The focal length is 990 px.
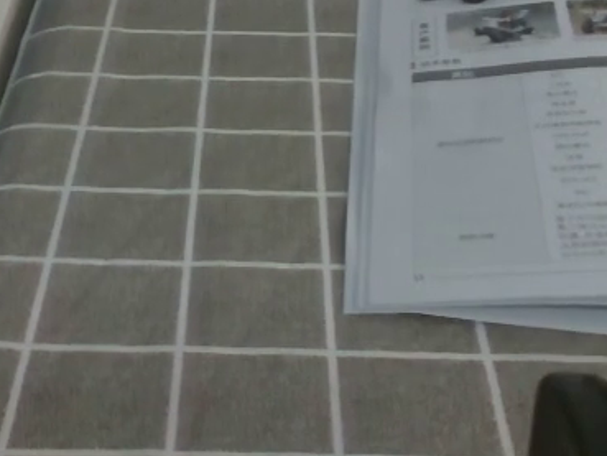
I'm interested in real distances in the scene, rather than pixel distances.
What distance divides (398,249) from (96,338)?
112 millimetres

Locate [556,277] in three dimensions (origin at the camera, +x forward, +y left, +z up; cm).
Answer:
(33.8, -8.3, -1.6)

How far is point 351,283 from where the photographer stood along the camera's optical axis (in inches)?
13.82

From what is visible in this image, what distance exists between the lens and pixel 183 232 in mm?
369

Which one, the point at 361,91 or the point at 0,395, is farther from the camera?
the point at 361,91

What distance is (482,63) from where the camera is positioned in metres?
0.432

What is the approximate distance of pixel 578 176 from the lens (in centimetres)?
36.9

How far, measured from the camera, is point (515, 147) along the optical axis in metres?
0.388

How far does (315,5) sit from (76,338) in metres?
0.239

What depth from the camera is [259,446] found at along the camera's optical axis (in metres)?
0.300

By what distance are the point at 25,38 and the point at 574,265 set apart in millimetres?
279

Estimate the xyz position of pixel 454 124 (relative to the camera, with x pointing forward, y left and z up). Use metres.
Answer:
(0.407, -0.061, 0.042)

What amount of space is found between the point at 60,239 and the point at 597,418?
0.291 meters

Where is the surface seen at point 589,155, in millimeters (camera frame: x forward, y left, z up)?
(375, -104, 27)

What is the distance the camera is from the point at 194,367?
0.321 m

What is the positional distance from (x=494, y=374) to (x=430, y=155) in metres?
0.104

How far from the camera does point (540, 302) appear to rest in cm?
33.2

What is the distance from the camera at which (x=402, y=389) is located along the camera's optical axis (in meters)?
0.318

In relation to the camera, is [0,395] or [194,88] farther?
[194,88]

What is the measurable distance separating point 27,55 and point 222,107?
105 mm
